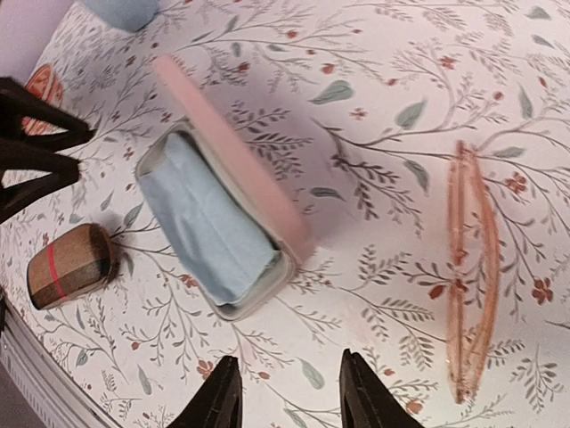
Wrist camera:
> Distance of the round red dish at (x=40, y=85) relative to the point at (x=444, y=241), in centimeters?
53.7 cm
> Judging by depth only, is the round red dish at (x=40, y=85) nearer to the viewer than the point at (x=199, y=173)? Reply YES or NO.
NO
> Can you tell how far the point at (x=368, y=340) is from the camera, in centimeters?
18.0 cm
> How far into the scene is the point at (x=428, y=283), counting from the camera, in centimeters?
17.5 cm
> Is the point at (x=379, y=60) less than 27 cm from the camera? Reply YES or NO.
YES
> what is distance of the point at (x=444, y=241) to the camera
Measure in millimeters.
176 mm
